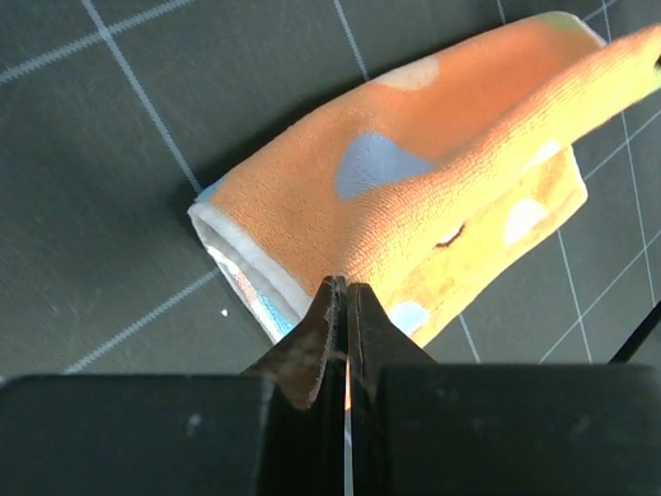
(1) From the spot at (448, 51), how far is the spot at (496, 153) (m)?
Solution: 0.101m
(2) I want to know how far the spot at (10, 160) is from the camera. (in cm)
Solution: 18.8cm
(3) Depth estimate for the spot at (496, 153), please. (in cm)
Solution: 18.3cm
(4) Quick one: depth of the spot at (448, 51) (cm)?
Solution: 25.7cm
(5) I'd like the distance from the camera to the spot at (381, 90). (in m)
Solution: 0.233m
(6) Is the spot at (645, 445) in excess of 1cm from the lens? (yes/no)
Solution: yes
